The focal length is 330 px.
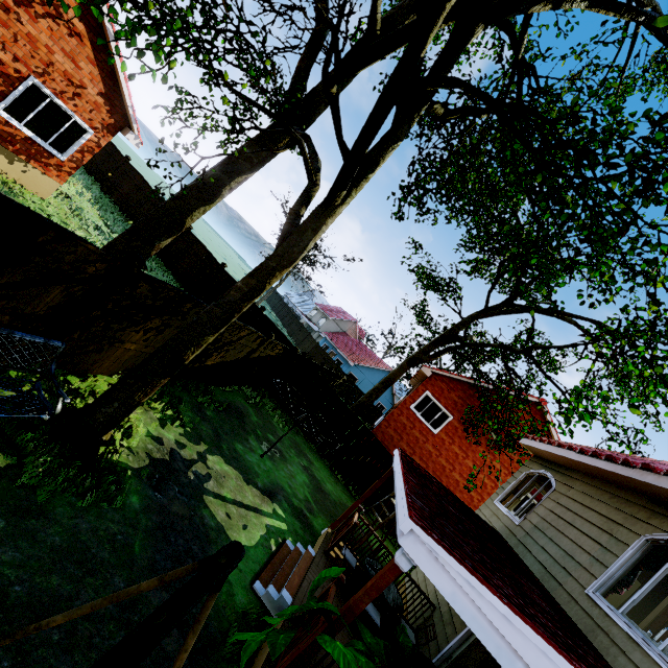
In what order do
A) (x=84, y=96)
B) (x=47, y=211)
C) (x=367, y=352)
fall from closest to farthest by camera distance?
(x=84, y=96) < (x=47, y=211) < (x=367, y=352)

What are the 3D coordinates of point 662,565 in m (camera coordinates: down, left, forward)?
(3.47, -4.93, 5.02)

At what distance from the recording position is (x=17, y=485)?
13.0 ft

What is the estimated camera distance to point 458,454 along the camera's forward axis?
1844cm

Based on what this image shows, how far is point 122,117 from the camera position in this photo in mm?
11273

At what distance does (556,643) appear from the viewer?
3494mm

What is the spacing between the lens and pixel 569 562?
6.15 m

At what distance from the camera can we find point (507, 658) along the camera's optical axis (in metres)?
3.41

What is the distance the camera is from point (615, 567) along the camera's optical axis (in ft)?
17.5

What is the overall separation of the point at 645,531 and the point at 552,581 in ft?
5.93

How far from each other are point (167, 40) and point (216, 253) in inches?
2206

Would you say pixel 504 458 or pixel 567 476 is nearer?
pixel 567 476

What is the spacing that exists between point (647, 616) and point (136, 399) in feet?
33.1

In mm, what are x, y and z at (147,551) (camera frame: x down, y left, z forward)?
(3031, 2595, 4652)

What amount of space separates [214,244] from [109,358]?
6647 cm

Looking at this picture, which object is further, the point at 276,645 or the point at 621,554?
the point at 621,554

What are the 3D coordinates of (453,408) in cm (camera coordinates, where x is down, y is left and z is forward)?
(423, -678, 1895)

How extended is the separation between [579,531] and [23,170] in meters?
17.6

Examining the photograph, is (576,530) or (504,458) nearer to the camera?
(576,530)

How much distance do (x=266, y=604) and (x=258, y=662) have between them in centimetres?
115

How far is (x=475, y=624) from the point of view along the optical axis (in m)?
3.51

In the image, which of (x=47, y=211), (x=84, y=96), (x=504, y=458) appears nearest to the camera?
(x=84, y=96)

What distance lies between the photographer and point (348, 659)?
3.03 m
